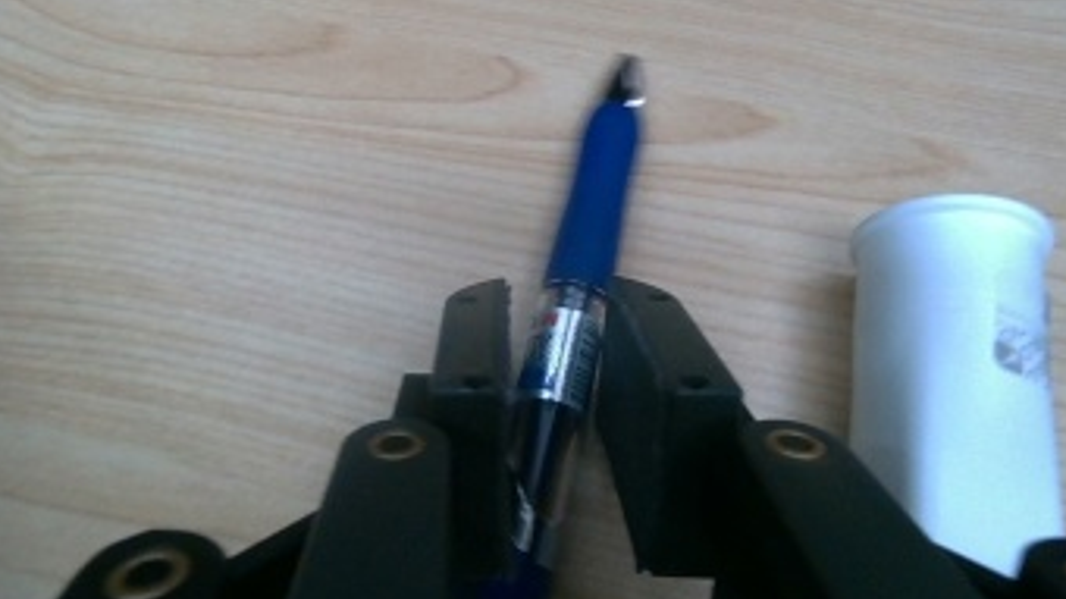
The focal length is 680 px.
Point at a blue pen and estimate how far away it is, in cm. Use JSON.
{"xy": [556, 381], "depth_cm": 9.1}
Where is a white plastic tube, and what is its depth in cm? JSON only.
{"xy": [951, 431], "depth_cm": 8.7}
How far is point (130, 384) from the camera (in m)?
0.12
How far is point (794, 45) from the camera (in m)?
0.14
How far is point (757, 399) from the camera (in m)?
0.11
